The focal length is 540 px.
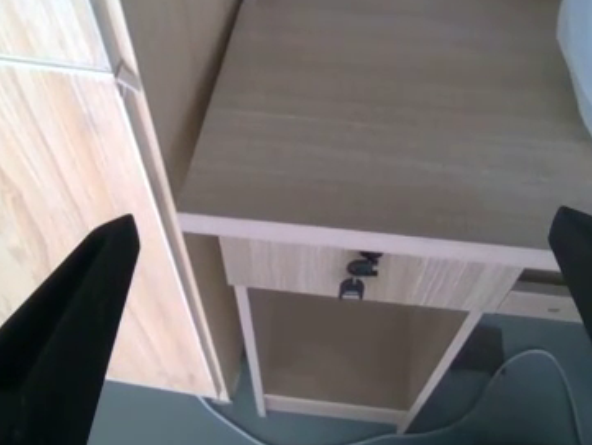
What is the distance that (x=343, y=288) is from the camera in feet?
1.721

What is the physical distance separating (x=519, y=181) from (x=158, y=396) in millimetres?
853

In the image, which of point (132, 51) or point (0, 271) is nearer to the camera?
point (132, 51)

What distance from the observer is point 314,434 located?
1.050 metres

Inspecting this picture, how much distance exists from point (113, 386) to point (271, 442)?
0.343 meters

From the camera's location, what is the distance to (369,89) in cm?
57.2

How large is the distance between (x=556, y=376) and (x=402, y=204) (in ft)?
2.801

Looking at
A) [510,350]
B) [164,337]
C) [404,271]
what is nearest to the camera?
[404,271]

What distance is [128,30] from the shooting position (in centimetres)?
40.1

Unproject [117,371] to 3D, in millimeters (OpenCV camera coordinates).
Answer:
(-328, 274, 976)

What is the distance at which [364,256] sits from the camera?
502mm

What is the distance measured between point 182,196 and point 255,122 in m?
0.110

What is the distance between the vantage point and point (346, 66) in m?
0.593

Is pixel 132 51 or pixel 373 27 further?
pixel 373 27

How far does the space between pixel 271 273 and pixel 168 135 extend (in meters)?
0.169

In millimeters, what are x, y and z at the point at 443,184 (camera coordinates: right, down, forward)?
(132, -33, 498)

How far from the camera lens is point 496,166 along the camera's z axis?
51.3 cm

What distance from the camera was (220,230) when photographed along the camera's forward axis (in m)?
0.479

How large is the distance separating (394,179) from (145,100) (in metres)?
0.226

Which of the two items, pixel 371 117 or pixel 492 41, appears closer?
pixel 371 117

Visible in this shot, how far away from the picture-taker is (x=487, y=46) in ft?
2.045

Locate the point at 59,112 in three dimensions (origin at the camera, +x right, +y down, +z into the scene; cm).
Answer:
(-19.6, -9.0, 45.3)

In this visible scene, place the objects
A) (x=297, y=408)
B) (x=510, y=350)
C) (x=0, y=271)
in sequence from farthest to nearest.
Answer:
(x=510, y=350) → (x=297, y=408) → (x=0, y=271)
